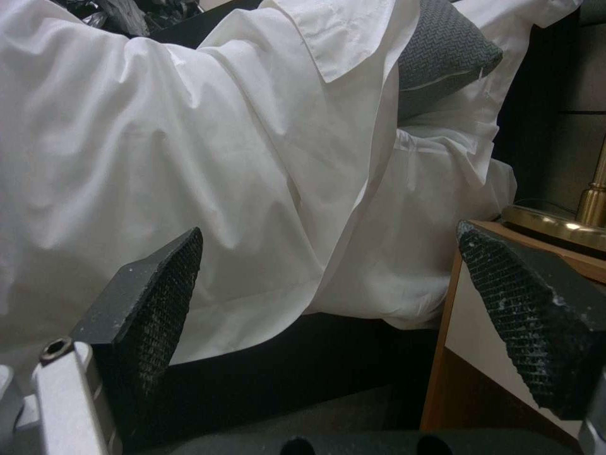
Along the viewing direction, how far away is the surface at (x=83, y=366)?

6.7 cm

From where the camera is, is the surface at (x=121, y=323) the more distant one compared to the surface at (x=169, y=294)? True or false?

false

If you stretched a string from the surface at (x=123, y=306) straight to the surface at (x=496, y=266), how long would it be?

11.2 cm

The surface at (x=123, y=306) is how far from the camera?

8.0 cm

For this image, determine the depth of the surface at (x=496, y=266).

10.1 cm

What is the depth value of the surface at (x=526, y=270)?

8.7 cm

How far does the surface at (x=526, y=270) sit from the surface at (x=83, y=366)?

11.5 cm

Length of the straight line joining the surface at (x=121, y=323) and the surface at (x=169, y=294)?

2.1 cm

